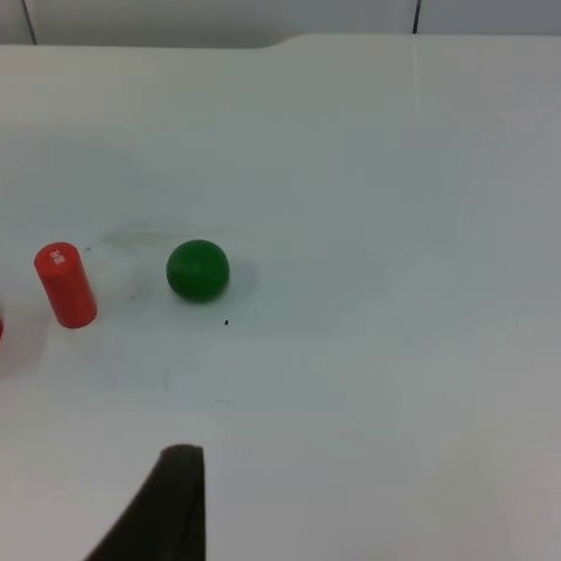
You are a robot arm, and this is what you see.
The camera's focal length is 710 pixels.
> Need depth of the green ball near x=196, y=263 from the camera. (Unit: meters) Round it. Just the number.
0.49
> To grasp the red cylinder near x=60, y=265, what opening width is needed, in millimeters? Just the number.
27
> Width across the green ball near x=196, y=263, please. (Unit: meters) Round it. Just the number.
0.04
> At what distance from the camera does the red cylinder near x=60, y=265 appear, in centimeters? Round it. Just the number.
46
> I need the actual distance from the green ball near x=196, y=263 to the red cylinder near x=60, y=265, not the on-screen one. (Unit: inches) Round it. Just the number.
4
